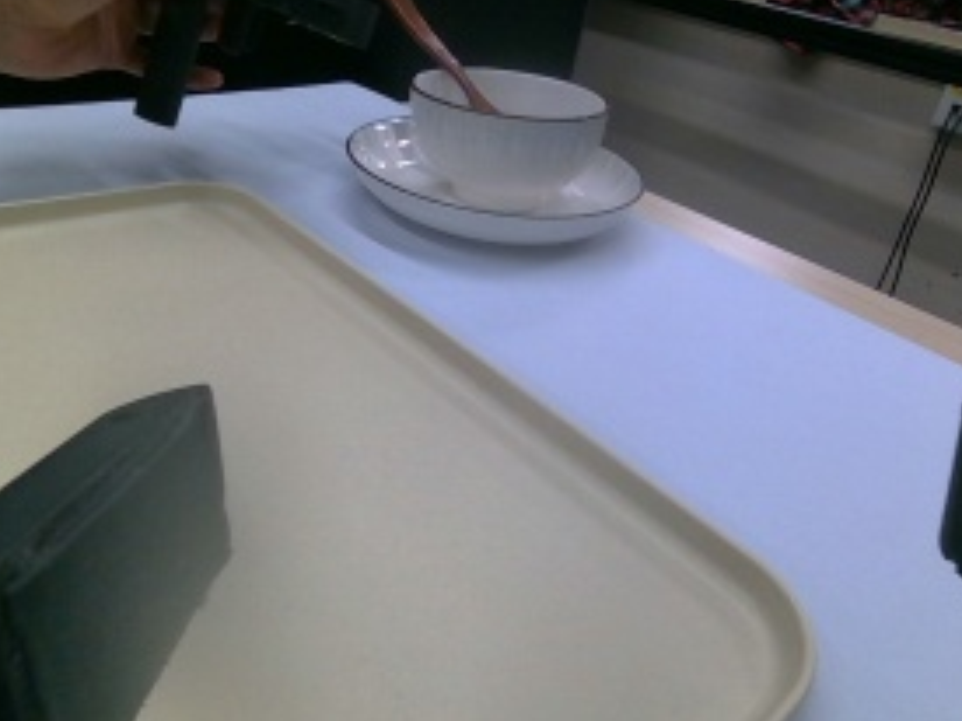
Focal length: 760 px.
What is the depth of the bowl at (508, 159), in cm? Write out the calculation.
Actual span ~ 10.4 cm
Opposite edges: (413, 131), (597, 151)
Span in pixels = sqrt((597 - 413)**2 + (151 - 131)**2) = 185 px
Distance from the camera = focal length * actual span / span in pixels = 760 * 10.4 / 185 = 42.7 cm
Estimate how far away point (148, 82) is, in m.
0.416
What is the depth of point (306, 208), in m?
0.438
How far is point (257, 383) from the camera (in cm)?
28.6
